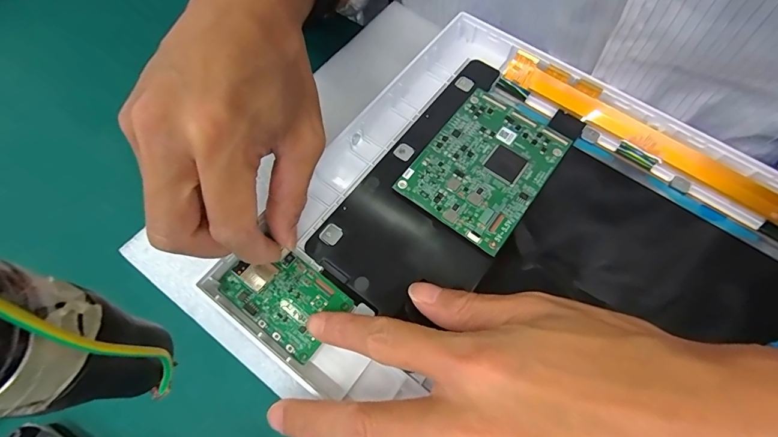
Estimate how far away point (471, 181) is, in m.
0.232
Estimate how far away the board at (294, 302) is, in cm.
20.5
